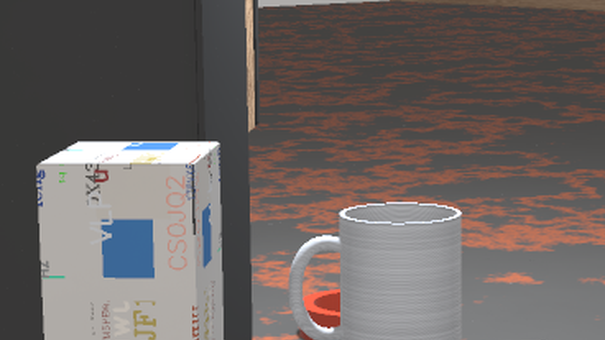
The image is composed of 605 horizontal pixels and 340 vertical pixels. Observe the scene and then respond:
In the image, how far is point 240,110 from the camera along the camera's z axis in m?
1.08

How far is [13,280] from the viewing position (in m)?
0.97

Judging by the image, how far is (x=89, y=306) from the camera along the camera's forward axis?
740 mm

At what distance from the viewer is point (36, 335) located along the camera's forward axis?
978 millimetres

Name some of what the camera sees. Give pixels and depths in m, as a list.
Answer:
- mug [390, 289]: 1.100 m

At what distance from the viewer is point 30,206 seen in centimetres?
96.7
